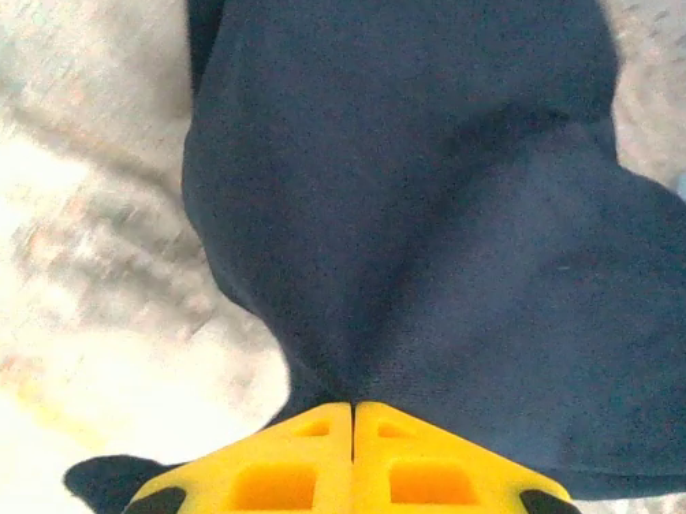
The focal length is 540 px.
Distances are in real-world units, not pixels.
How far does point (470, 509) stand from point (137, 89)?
0.913 ft

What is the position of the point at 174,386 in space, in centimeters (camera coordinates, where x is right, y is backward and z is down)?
(-9.1, -29.2, 6.9)

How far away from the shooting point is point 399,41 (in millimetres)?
274

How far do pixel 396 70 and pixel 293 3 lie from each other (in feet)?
0.196

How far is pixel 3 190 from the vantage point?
247 millimetres

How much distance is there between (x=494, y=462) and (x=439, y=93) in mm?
233

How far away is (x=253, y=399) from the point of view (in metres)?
0.318

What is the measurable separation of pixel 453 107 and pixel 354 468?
23.5cm

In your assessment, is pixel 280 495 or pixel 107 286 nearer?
pixel 280 495

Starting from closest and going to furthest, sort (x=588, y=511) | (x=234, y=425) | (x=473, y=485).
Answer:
(x=473, y=485)
(x=234, y=425)
(x=588, y=511)

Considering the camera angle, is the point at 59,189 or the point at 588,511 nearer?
the point at 59,189

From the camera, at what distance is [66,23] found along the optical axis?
0.855ft

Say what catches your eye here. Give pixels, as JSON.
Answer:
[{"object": "navy cloth", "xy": [447, 207]}]

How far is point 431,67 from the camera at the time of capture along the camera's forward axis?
278mm

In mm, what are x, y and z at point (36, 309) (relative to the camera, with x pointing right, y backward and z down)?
(-146, -255, 25)

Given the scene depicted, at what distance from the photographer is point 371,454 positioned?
7.2cm

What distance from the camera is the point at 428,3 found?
0.965 feet

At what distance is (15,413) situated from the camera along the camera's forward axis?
25.0cm
